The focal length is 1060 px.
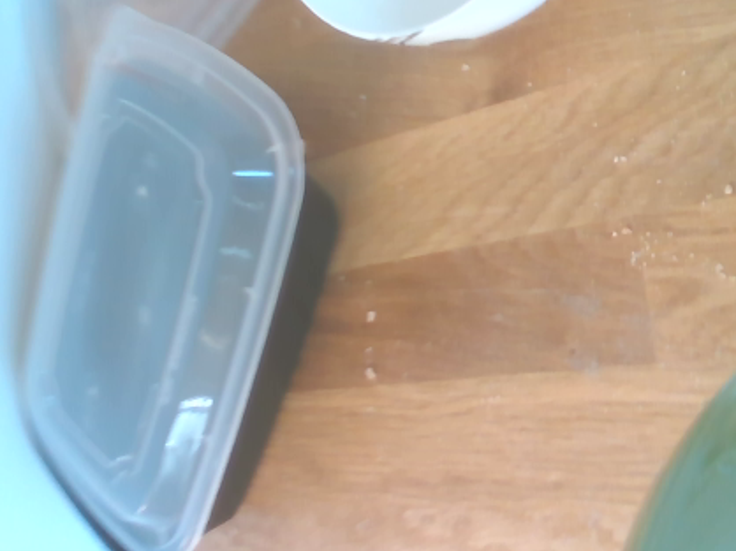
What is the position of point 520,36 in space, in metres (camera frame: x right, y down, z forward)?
(0.054, -0.086, 0.379)

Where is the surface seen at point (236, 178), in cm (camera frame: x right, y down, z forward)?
(-5.0, -3.7, 40.3)

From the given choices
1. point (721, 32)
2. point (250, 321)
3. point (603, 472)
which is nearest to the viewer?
point (721, 32)

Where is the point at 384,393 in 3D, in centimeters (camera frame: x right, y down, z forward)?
(0.7, 4.8, 43.5)

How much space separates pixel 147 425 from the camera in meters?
0.445

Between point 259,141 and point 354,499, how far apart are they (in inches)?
6.16

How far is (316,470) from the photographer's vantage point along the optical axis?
0.465m

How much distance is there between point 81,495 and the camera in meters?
0.494

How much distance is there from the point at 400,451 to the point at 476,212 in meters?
0.103

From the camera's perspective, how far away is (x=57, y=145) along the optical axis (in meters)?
0.595

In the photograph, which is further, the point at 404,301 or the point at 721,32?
the point at 404,301

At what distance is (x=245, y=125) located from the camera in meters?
0.403

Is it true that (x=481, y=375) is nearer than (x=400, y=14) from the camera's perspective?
No

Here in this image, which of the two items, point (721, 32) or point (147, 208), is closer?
point (721, 32)

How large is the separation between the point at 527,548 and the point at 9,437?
0.301 meters

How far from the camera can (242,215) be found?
402mm

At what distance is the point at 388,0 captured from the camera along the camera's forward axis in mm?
359

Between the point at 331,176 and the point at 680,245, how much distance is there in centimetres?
15.9

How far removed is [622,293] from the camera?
35.8 centimetres

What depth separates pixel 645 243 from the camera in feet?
1.152

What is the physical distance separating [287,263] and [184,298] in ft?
0.166

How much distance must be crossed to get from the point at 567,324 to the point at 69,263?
23.1cm

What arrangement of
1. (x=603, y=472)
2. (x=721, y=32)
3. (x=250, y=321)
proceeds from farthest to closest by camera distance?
(x=250, y=321) → (x=603, y=472) → (x=721, y=32)
